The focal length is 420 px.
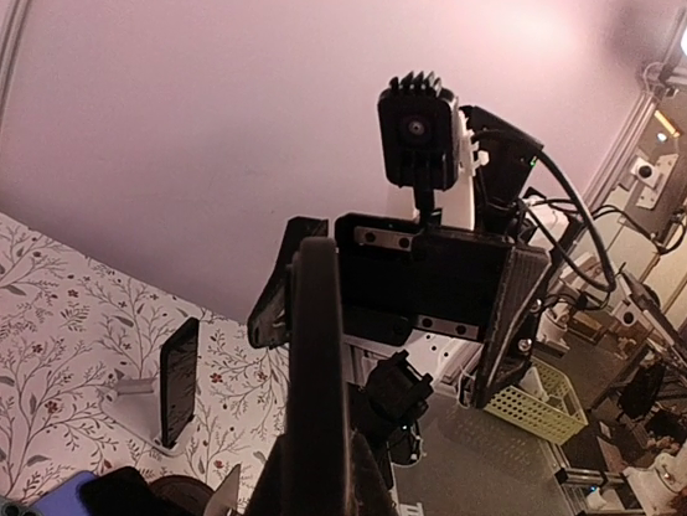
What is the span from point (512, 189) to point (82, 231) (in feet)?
2.262

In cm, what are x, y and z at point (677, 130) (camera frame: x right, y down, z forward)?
(60.9, -21.8, 57.8)

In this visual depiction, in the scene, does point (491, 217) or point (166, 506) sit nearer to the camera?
point (491, 217)

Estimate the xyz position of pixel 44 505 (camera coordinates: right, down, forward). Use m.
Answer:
(-0.274, 0.238, 0.280)

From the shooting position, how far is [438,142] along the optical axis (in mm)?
183

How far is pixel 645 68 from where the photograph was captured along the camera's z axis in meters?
0.565

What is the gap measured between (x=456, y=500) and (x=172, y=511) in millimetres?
421

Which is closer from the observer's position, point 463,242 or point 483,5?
point 463,242

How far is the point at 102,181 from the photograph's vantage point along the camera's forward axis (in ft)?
2.008

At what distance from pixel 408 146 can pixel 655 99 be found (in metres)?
0.696

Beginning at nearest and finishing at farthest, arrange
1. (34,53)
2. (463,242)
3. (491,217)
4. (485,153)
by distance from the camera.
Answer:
1. (463,242)
2. (485,153)
3. (491,217)
4. (34,53)

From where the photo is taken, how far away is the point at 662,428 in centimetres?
221.0

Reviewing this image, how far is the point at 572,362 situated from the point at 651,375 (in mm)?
1403

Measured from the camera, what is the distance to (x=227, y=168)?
621 mm

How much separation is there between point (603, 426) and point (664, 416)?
24.01 inches

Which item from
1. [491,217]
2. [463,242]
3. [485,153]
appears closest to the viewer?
[463,242]

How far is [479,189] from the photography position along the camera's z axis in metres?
0.266

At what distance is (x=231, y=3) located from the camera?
0.510 metres

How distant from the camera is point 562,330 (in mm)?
1284

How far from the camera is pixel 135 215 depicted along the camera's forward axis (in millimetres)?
643

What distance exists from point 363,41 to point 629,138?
0.500m

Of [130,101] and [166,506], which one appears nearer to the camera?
[166,506]

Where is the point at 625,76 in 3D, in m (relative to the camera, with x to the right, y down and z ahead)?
(0.502, -0.309, 0.584)
